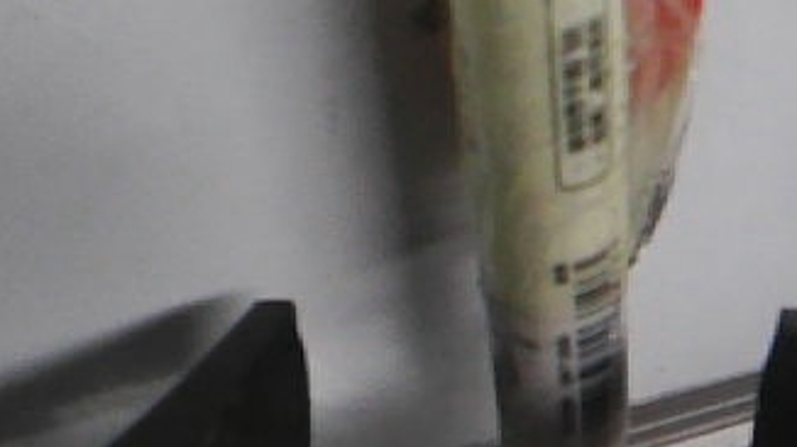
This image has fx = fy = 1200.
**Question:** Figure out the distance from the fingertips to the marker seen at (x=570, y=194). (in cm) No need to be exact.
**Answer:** 2 cm.

